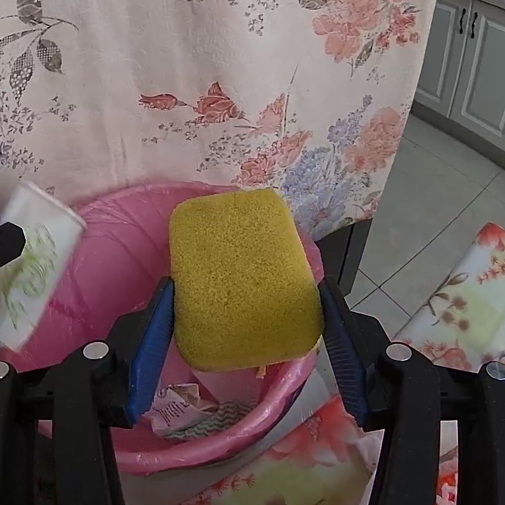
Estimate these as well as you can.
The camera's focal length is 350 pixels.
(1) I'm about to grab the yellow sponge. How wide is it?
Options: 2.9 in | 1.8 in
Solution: 1.8 in
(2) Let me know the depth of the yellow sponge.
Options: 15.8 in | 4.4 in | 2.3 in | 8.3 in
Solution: 4.4 in
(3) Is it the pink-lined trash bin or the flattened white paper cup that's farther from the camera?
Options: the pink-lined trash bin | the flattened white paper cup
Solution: the pink-lined trash bin
